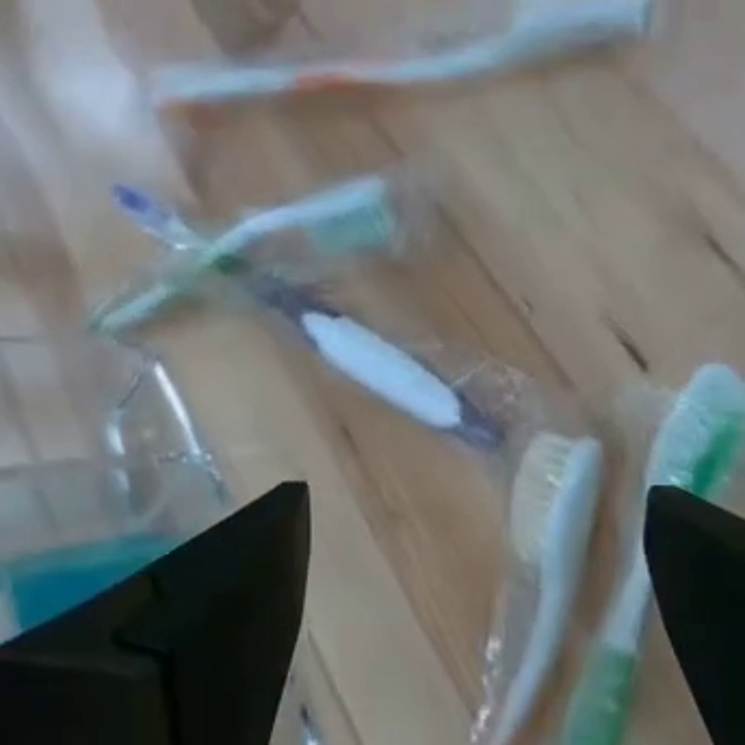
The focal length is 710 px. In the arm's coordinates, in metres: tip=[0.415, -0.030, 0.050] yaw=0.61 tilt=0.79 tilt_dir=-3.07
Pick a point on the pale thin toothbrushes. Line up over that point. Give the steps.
Pale thin toothbrushes: pixel (557, 566)
Going straight down, the gripper lands at: (637, 480)
Offset right in the image ≈ -0.017 m
Offset up in the image ≈ -0.020 m
Image right, in the arm's axes = (cos(yaw), sin(yaw)) = (cos(0.61), sin(0.61)) = (0.820, 0.573)
Image up, in the arm's axes = (-sin(yaw), cos(yaw)) = (-0.573, 0.820)
Move = offset right × image right + offset up × image up = -0.017 × (0.820, 0.573) + (-0.020) × (-0.573, 0.820) = (-0.002, -0.026) m
Goal = tip + move = (0.415, -0.030) + (-0.002, -0.026) = (0.413, -0.056) m
Length of the move = √((-0.002)² + (-0.026)²) = 0.026 m
Lined up before moving (within 0.02 m)? 0.026 ≥ 0.02, so no
